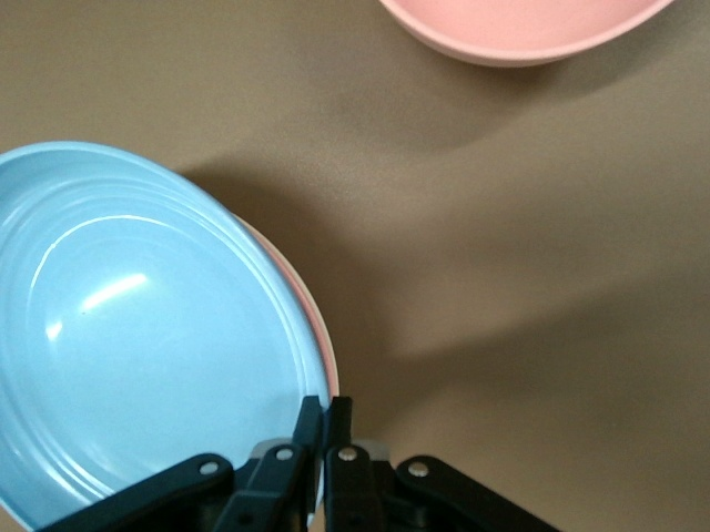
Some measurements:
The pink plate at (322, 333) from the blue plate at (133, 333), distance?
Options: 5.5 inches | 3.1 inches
3.1 inches
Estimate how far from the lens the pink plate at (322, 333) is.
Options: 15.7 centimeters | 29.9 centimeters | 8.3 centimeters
15.7 centimeters
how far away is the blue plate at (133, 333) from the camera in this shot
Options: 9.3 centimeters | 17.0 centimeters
17.0 centimeters
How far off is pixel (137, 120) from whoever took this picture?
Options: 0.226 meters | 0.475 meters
0.226 meters
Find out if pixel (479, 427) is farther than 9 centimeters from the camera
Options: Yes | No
Yes
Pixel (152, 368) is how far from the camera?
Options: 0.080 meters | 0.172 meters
0.172 meters
